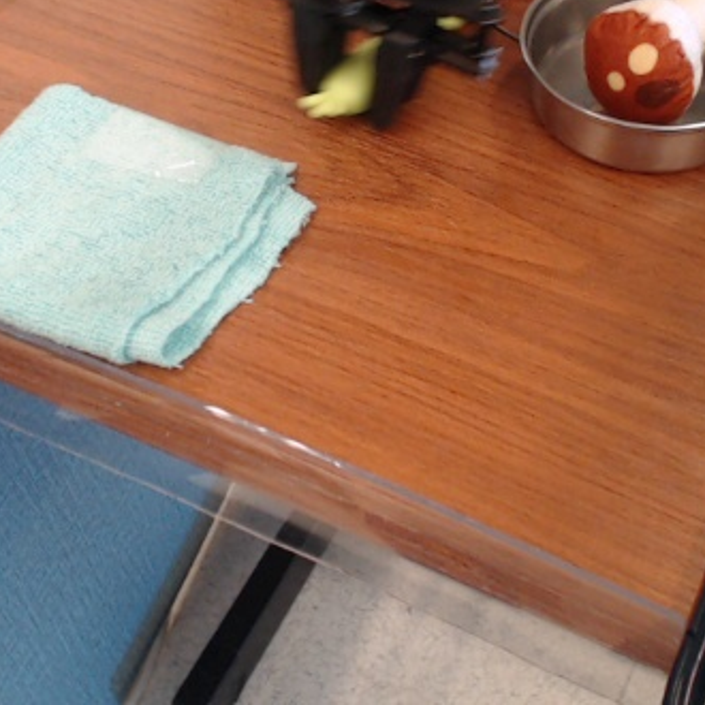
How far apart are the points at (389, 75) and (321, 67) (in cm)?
3.9
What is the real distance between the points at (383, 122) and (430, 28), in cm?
4.8
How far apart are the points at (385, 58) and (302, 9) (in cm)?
3.6
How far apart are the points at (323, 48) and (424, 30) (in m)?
0.05
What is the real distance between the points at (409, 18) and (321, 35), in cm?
4.0
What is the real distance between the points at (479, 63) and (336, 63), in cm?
7.6
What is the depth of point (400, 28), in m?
0.47
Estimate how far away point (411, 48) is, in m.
0.47
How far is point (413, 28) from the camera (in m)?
0.47
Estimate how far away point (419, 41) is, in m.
0.47
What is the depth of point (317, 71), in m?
0.51
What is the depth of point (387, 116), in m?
0.50
